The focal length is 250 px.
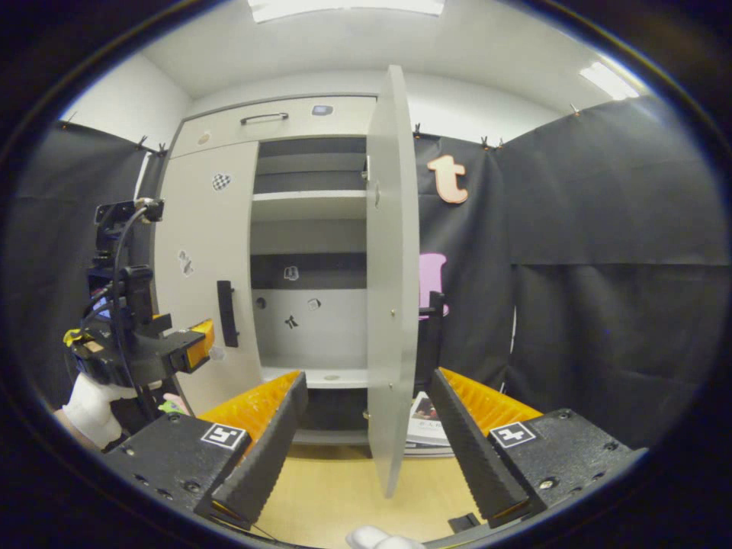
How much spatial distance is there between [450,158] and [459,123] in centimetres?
33.8

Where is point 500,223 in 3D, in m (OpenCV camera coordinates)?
(0.642, -0.278, 1.019)

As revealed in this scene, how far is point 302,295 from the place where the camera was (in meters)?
0.758

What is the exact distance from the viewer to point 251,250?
72.2cm

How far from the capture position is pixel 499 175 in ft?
3.361

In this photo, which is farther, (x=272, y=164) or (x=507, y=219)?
(x=507, y=219)

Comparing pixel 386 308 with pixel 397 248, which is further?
pixel 386 308

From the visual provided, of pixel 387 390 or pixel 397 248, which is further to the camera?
pixel 387 390

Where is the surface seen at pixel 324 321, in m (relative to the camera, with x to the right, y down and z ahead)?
(-0.135, 0.173, 0.771)

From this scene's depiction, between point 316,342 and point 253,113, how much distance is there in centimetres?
78.1

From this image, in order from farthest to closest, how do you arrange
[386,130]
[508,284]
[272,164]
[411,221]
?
[508,284]
[272,164]
[386,130]
[411,221]

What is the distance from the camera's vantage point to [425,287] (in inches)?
38.57

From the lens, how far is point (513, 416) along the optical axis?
76mm

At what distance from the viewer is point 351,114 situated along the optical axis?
0.431 metres

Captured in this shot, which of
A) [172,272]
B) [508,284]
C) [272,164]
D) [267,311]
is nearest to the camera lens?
[172,272]

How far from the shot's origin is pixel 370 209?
0.428 metres

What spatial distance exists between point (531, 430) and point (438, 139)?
1.330 meters

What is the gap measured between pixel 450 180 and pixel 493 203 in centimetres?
24.8

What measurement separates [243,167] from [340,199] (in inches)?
8.73

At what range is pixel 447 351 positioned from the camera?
1009 millimetres

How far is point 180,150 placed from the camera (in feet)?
1.266

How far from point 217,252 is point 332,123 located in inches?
15.22

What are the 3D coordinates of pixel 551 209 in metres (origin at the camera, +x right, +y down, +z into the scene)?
(0.766, -0.311, 0.763)
